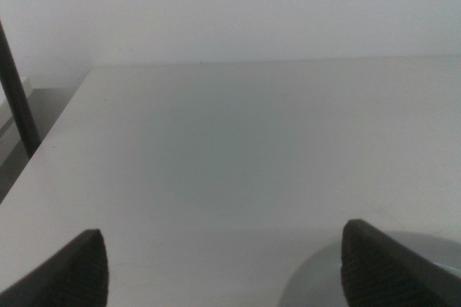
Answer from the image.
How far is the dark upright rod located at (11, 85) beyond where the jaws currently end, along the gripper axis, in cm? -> 31cm
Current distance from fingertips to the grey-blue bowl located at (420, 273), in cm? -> 5cm
